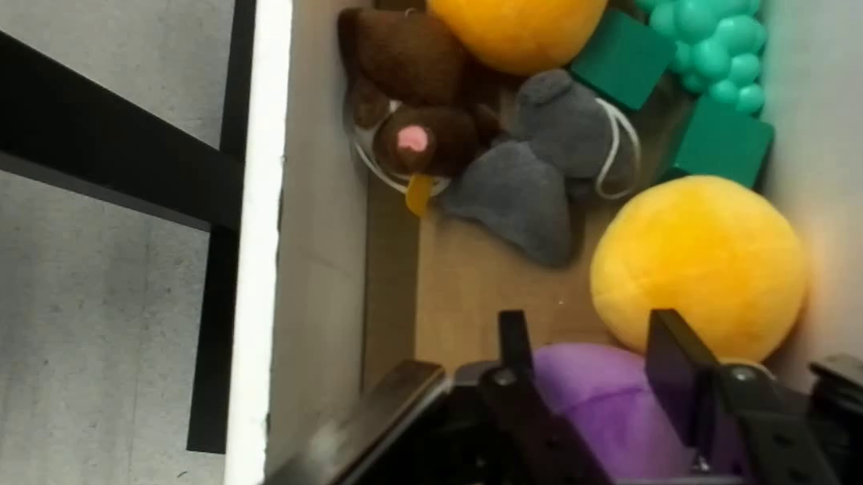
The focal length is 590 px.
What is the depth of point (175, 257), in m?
0.739
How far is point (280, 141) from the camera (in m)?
0.171
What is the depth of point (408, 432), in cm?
10.9
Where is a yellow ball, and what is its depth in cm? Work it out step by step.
Location: (698, 265)
Endpoints: (592, 255), (811, 277)
Apparent size = √((811 − 592)² + (277 − 255)²) = 220 px
Physical size ≈ 6.7 cm
Distance = focal length × physical size ÷ apparent size = 590 × 6.7 ÷ 220 = 18.0 cm
